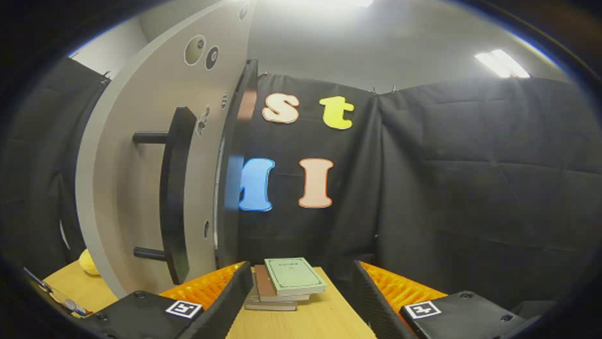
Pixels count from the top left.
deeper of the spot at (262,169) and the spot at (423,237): the spot at (262,169)
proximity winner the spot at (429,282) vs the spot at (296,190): the spot at (429,282)
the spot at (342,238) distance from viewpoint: 1.040 metres
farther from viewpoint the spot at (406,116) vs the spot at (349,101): the spot at (349,101)
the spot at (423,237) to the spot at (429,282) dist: 0.224 metres
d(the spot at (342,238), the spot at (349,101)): 0.822 metres
